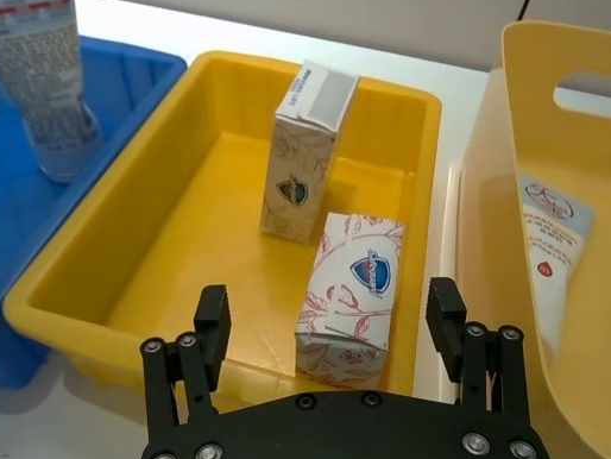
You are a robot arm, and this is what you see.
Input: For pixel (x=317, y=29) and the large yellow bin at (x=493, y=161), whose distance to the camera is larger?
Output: pixel (x=317, y=29)
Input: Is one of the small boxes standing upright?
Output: Yes, the one farther back
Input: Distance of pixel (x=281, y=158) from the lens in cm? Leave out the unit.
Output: 25.3
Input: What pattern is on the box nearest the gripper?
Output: Red leafy floral print
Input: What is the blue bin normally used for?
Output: Holding or storing items
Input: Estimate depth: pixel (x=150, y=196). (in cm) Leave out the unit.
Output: 29.2
